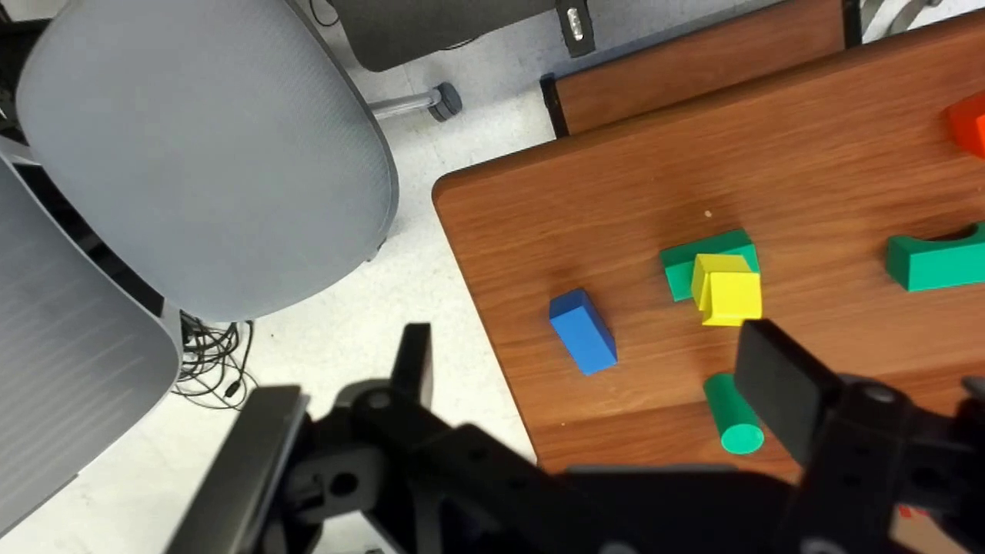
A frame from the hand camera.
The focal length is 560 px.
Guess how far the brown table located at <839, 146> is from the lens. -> about 37 centimetres
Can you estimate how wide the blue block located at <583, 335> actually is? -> about 4 centimetres
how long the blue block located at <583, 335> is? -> about 7 centimetres
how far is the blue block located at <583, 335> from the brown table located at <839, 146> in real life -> about 21 centimetres
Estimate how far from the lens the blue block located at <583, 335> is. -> about 43 centimetres
